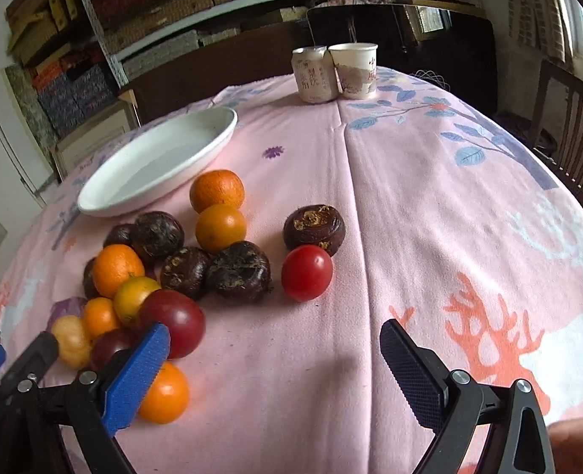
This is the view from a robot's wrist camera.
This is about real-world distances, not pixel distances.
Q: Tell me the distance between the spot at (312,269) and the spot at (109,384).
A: Around 11.0 centimeters.
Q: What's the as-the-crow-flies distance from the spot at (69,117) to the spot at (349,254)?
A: Around 171.1 centimeters.
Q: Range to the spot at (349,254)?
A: Around 16.5 centimeters.
